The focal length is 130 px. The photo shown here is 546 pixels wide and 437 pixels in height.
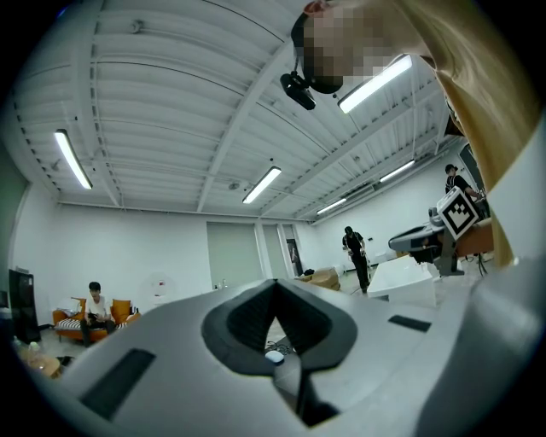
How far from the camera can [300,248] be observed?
14.154ft

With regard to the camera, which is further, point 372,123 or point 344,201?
point 344,201

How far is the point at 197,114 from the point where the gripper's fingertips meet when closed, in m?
1.80

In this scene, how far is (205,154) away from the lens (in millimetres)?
1651

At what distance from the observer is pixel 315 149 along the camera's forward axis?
2.04m

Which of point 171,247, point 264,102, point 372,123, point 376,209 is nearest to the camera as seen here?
point 264,102

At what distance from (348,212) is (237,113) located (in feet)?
14.20

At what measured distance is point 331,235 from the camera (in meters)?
4.45

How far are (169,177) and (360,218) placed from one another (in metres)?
5.21

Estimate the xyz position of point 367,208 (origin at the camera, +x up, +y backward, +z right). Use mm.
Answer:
(355, -3707, 3123)

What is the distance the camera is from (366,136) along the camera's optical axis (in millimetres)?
1654

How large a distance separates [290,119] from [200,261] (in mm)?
3075

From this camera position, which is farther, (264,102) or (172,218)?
(172,218)

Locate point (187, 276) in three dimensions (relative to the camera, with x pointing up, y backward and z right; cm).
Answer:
(-118.4, -222.6, -175.8)

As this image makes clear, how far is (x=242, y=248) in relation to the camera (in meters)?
3.38

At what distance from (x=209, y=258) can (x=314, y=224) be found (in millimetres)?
3613

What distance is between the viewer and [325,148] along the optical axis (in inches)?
79.90

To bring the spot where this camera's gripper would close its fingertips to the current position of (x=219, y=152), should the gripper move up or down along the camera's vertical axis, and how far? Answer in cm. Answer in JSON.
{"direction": "up", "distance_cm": 93.5}

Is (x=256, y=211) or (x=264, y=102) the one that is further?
(x=256, y=211)

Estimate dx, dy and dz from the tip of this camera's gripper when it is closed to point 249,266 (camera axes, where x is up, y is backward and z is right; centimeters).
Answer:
(-121.9, -319.2, -63.8)

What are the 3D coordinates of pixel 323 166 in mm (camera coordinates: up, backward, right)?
(1045, -2314, 991)

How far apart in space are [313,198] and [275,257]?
7.189ft

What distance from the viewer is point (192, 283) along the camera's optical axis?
2.23 meters

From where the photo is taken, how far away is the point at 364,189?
351.0 centimetres

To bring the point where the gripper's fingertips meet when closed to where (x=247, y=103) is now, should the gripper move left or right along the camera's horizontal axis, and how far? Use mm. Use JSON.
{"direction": "left", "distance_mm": 259}

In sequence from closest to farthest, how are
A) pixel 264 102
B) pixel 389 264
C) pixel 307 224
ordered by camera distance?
pixel 264 102, pixel 389 264, pixel 307 224

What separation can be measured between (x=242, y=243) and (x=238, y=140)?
8.489ft
